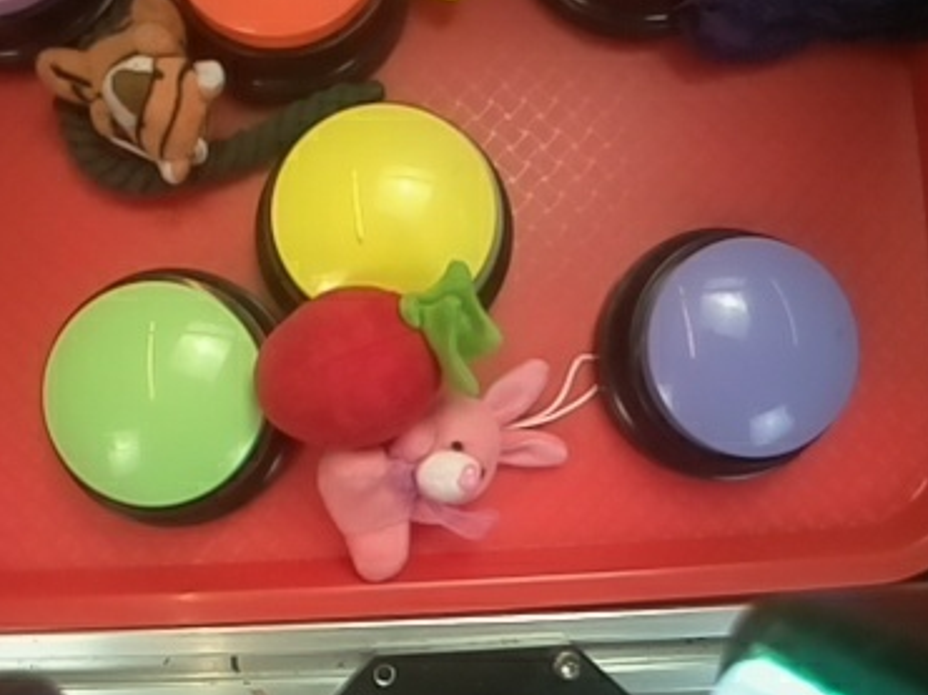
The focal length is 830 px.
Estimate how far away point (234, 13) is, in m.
0.261
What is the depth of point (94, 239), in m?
0.288
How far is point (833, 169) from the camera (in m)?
0.303
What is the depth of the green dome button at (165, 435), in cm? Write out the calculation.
Actual span ≈ 7.9 cm
Edge pixels: (144, 274), (177, 523)
Span in pixels = sqrt((177 - 144)^2 + (523 - 274)^2) = 251 px
Distance = focal length * actual span / span in pixels = 830 * 7.9 / 251 = 26.1 cm
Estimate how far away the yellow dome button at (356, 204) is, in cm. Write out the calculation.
Actual span ≈ 7.7 cm
Edge pixels: (260, 208), (506, 199)
Span in pixels = sqrt((506 - 260)^2 + (208 - 199)^2) = 246 px
Distance = focal length * actual span / span in pixels = 830 * 7.7 / 246 = 26.0 cm
